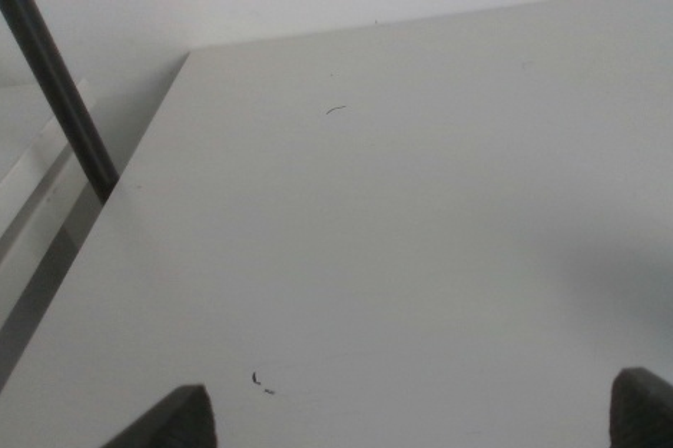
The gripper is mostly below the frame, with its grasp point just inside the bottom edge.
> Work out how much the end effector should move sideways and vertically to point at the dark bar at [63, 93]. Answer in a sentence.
Move 0.212 m to the left and 0.023 m up.
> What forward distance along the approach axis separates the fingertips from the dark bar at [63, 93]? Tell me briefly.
0.316 m along the approach axis.
